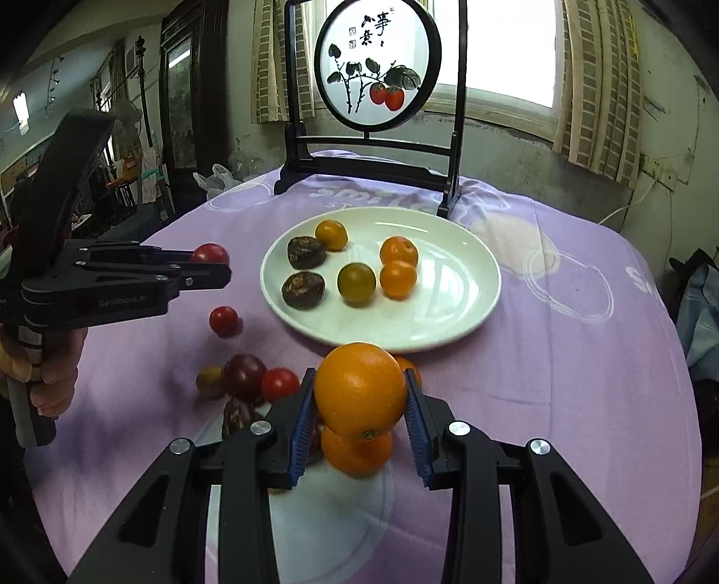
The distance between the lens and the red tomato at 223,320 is 24.3 centimetres.
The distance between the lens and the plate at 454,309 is 26.4 centimetres.
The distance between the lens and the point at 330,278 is 30.6 centimetres.
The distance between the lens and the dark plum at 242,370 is 18.9 centimetres.
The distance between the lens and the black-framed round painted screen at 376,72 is 34.8 centimetres.
